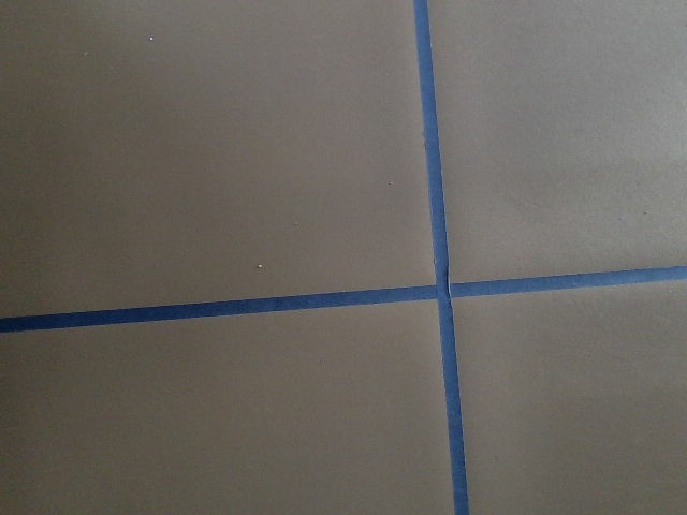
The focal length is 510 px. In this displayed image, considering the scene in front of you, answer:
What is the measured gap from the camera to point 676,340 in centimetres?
36.5

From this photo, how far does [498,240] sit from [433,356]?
0.10 metres

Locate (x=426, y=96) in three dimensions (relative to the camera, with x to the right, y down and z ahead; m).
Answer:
(0.060, -0.123, 0.365)

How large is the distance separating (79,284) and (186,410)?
4.57 inches

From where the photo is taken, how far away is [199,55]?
1.189ft

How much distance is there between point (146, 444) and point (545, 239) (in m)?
0.32

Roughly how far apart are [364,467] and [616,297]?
0.22 meters

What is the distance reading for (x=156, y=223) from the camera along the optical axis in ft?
1.18

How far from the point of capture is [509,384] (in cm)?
36.2

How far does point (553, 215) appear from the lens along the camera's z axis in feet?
1.20

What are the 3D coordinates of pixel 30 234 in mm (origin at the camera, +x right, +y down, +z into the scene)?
(-221, -23, 356)

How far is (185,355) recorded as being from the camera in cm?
35.7

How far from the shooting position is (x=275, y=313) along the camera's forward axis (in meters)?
0.36

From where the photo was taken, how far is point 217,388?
357 mm

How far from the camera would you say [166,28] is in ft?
1.19

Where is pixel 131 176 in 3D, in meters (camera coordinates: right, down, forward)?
(-0.151, -0.064, 0.359)

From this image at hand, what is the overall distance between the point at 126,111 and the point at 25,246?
119 millimetres

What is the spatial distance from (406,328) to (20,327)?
0.892 ft
